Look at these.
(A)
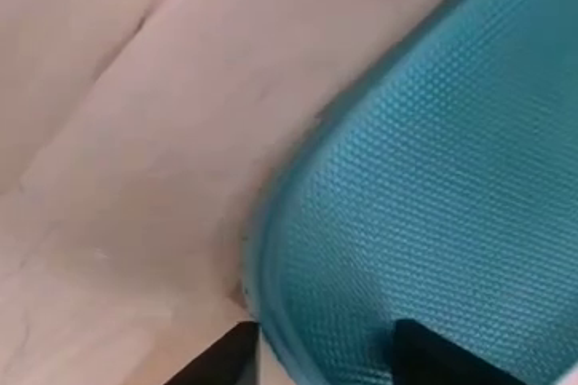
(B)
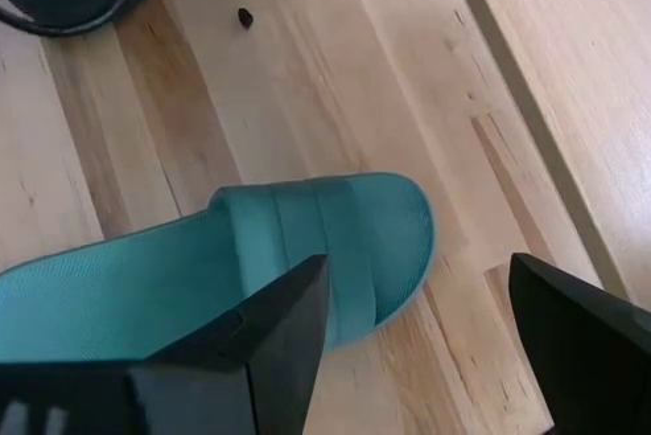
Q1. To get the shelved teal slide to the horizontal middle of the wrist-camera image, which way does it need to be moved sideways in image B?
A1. right

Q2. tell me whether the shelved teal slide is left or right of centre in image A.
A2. right

